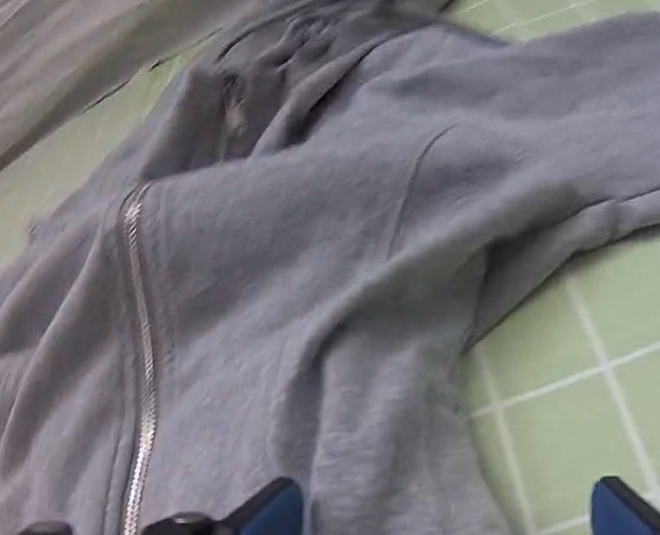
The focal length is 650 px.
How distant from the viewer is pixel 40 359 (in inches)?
11.23

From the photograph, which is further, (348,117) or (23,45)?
(23,45)

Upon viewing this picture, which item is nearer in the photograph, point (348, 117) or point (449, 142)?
point (449, 142)

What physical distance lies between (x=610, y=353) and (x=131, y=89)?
1.740 feet

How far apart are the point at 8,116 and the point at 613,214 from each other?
61.7 cm

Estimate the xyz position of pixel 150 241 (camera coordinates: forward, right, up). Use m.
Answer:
(0.276, -0.078, 0.012)

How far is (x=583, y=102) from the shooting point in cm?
27.2

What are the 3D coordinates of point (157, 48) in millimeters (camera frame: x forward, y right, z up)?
(596, -173, 213)

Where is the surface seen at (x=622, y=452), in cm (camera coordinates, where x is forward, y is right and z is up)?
(17.4, 8.6, -5.5)

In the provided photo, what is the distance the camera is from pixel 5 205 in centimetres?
58.4

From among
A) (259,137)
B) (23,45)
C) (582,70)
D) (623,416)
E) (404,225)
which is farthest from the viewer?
(23,45)

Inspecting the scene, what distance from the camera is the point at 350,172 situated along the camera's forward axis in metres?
0.261

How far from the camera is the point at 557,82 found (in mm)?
283

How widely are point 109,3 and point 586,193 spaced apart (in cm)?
50.4

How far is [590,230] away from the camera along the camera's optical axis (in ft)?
0.737

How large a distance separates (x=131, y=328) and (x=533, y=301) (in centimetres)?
17.2

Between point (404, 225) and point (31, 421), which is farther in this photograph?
point (31, 421)

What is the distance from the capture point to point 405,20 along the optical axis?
366 mm

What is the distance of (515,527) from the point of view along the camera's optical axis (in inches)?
6.88

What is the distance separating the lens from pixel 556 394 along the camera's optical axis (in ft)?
0.648

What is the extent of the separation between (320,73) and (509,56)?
4.26 inches

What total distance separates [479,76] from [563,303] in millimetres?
135

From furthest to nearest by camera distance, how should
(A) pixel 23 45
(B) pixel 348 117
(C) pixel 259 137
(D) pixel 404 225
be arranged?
(A) pixel 23 45 → (C) pixel 259 137 → (B) pixel 348 117 → (D) pixel 404 225
